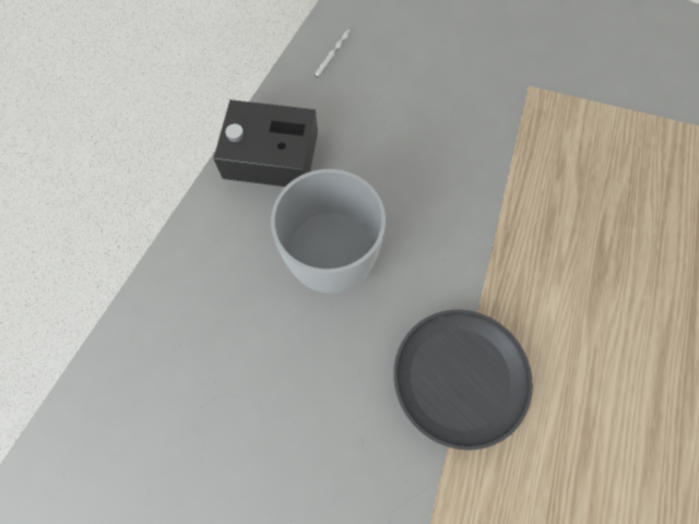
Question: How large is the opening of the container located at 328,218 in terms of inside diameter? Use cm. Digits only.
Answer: 10.3

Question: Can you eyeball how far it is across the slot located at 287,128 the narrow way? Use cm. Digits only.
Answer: 1.6

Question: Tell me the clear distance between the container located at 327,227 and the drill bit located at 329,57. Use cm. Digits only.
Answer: 18.8

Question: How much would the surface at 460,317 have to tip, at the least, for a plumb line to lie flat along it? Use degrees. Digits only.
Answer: 48

